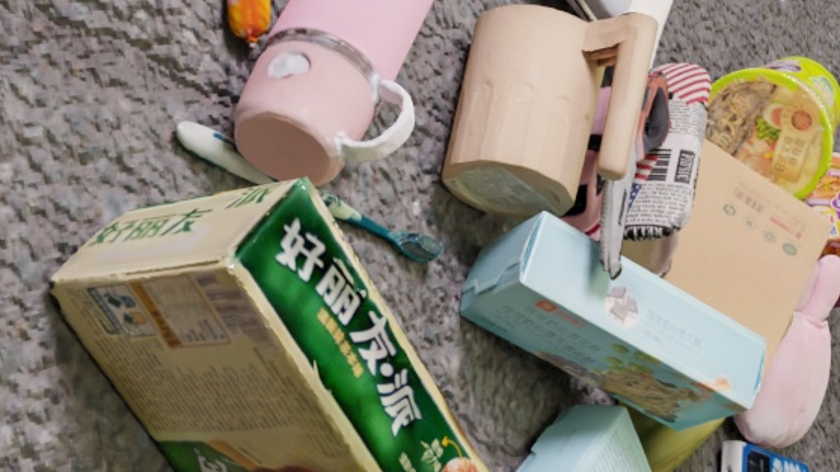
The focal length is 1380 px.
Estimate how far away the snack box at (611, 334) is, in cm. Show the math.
Edge pixels: (480, 253), (752, 403)
Physical size ≈ 18.5 cm
Size in pixels = sqrt((752 - 480)^2 + (403 - 253)^2) = 311 px
Distance = focal length * physical size / size in pixels = 1380 * 18.5 / 311 = 82.1 cm
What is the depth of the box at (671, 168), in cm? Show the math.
Edge pixels: (689, 62), (647, 267)
Physical size ≈ 14.2 cm
Size in pixels = sqrt((689 - 647)^2 + (267 - 62)^2) = 209 px
Distance = focal length * physical size / size in pixels = 1380 * 14.2 / 209 = 93.8 cm
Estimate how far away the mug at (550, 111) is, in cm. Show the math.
Edge pixels: (455, 111), (641, 111)
Physical size ≈ 10.9 cm
Size in pixels = 641 - 455 = 186 px
Distance = focal length * physical size / size in pixels = 1380 * 10.9 / 186 = 80.9 cm
